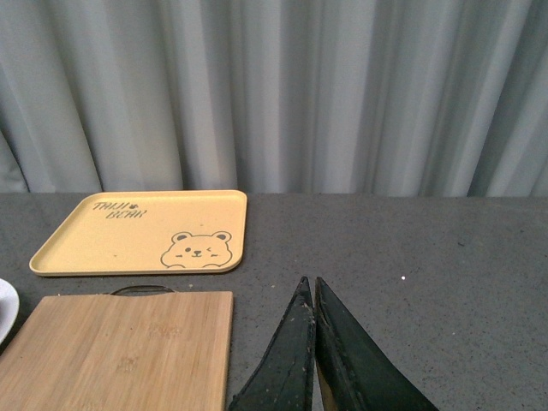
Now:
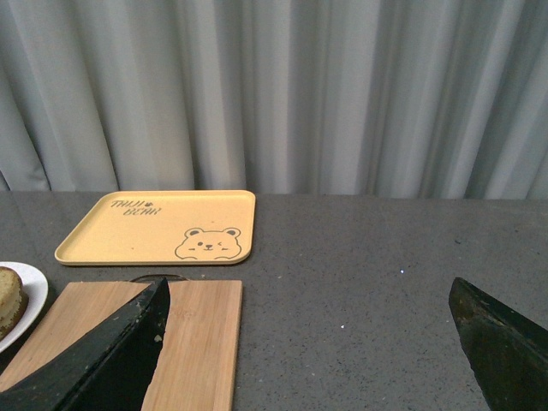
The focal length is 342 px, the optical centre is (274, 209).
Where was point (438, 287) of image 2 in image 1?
[442, 295]
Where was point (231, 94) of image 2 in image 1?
[220, 88]
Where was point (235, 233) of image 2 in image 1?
[225, 237]
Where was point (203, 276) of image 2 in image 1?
[191, 287]
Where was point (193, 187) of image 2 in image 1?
[181, 186]
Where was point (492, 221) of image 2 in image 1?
[496, 220]
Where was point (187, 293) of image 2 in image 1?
[173, 307]
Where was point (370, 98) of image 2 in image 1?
[367, 91]
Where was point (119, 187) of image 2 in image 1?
[102, 188]
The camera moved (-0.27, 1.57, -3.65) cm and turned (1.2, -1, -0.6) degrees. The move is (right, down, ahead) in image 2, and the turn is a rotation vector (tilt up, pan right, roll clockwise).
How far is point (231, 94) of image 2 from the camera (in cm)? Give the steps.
In image 1: (220, 88)
Lens distortion: small
With the camera's turn undone = (220, 88) rotated by (-1.2, 1, 0.6) degrees = (228, 96)
Shift in x = 228 − 231 = -3 px, too small to triangulate
Estimated depth ≈ 64.2 cm
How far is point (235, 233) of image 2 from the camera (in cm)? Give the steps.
In image 1: (225, 237)
Lens distortion: small
With the camera's turn undone = (225, 237) rotated by (-1.2, 1, 0.6) degrees = (231, 244)
Shift in y = 244 − 233 = 11 px
Pixels from centre = 244 − 209 = 35 px
Depth = (focal length × move down − pixels from centre × move ahead) ÷ shift = (342 × 1.57 − 35 × (-3.65)) ÷ 11 = (536.94 − (-127.75)) ÷ 11 = 664.69 ÷ 11 = 60.4 cm
